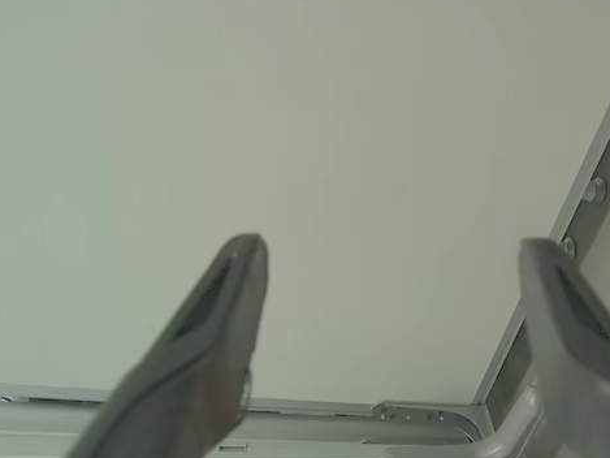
distance from the surface at [418, 446] to the surface at [191, 44]: 590 millimetres
distance from the surface at [346, 367] to the surface at [370, 253]: 208 millimetres
distance from the surface at [213, 294] to the surface at [79, 96]: 632 millimetres
